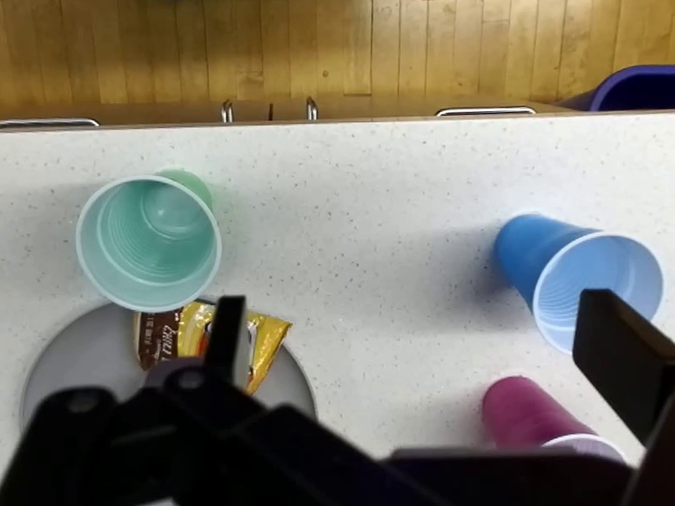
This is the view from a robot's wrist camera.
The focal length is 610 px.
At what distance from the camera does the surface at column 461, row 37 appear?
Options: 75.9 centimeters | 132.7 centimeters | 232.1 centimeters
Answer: 132.7 centimeters
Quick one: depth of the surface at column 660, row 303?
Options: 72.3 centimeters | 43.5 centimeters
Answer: 43.5 centimeters
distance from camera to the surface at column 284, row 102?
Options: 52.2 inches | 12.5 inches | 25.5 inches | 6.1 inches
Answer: 52.2 inches
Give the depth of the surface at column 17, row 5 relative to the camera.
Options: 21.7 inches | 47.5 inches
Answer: 47.5 inches
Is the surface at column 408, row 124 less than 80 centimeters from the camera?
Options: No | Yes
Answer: Yes
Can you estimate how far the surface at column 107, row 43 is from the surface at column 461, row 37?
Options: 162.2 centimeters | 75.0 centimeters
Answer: 75.0 centimeters
